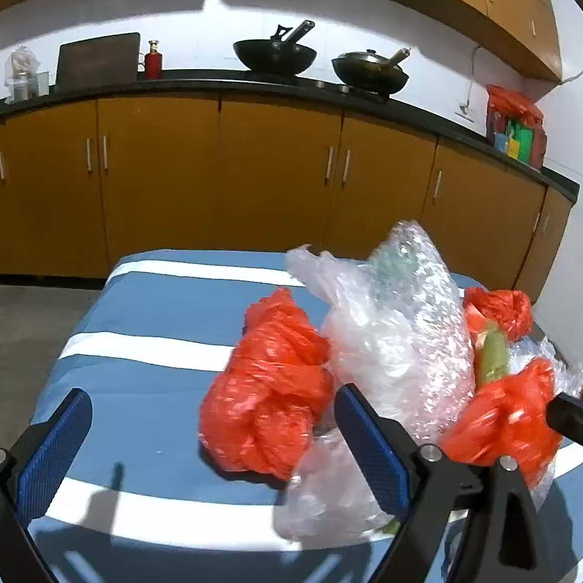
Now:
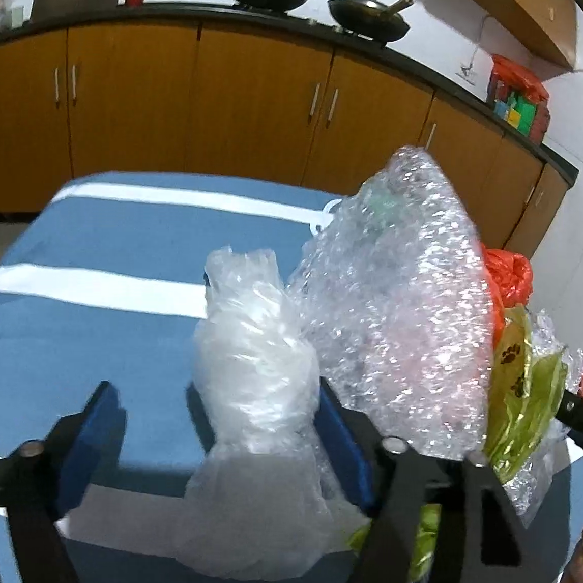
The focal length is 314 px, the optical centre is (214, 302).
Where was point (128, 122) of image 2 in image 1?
[158, 192]
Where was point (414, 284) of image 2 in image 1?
[413, 337]
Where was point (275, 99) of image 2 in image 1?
[293, 166]
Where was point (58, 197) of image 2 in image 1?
[120, 271]
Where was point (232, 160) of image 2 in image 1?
[257, 226]
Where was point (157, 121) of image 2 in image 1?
[185, 191]
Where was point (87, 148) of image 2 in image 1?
[119, 217]
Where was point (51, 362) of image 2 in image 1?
[144, 411]
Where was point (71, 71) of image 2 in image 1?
[102, 142]
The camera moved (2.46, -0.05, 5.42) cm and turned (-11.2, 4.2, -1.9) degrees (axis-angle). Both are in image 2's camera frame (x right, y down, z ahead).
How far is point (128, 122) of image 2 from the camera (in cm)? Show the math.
In image 1: (158, 192)
Lens distortion: too large to triangulate
Depth by eye: about 79.9 cm
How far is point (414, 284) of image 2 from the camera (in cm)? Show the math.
In image 1: (413, 337)
Lens distortion: too large to triangulate
Depth by eye: about 11.2 cm
